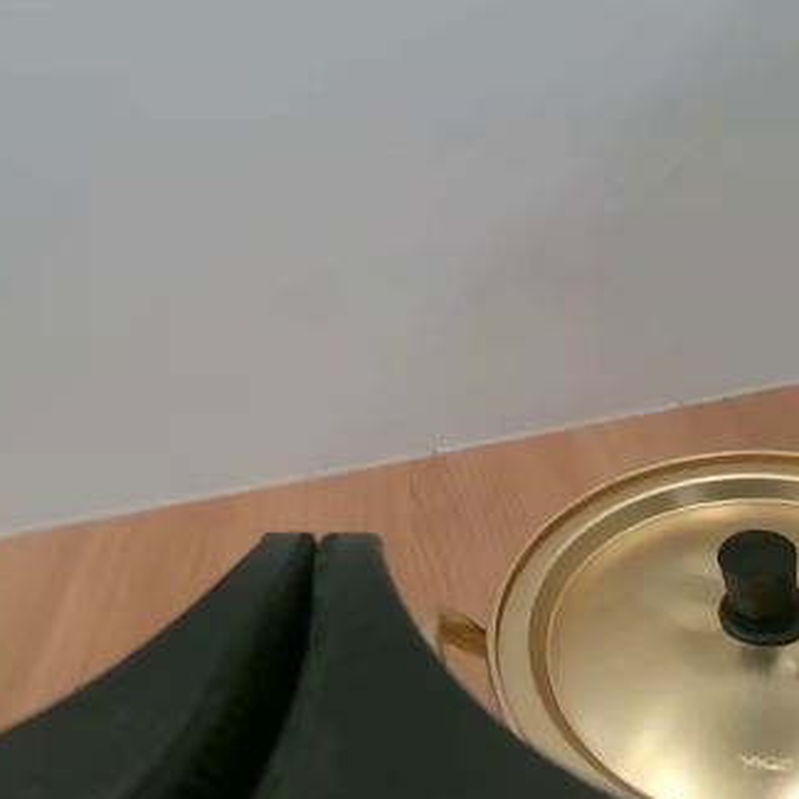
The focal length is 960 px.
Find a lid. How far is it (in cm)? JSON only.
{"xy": [797, 654], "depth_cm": 27.4}
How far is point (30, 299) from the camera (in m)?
0.48
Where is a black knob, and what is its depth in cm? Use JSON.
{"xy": [765, 607], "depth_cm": 27.9}
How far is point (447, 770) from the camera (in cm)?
6.3
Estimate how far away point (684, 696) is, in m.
0.28
